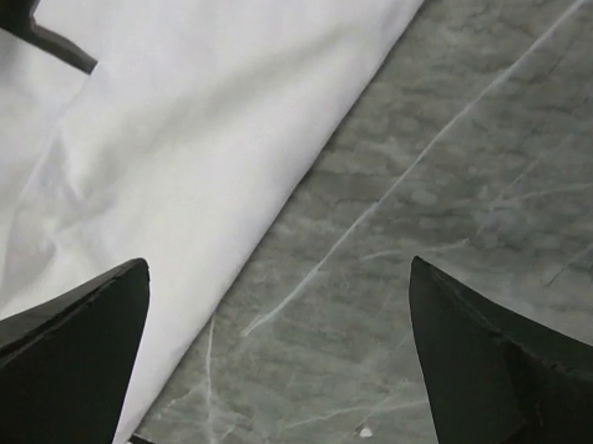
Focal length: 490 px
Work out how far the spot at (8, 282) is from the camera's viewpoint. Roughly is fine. The camera is 27 cm from the spot at (8, 282).
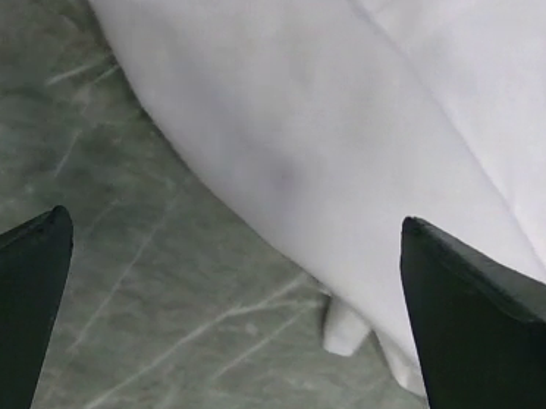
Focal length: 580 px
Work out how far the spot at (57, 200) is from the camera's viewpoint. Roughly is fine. The camera is 21 cm from the spot at (57, 200).
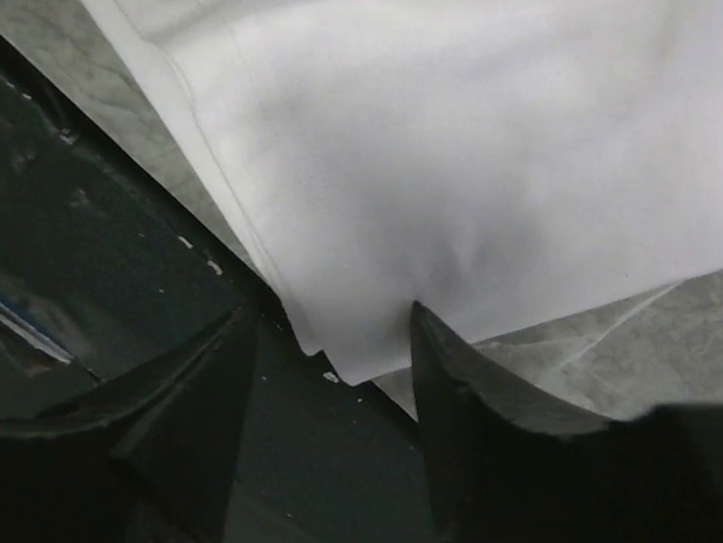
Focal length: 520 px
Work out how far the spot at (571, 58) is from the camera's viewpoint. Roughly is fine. The camera is 12 cm from the spot at (571, 58).
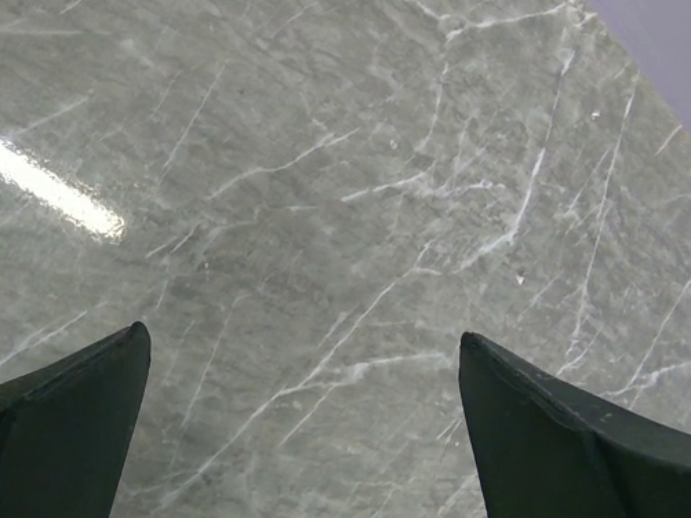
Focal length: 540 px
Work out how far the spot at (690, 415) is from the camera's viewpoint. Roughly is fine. The camera is 63 cm from the spot at (690, 415).
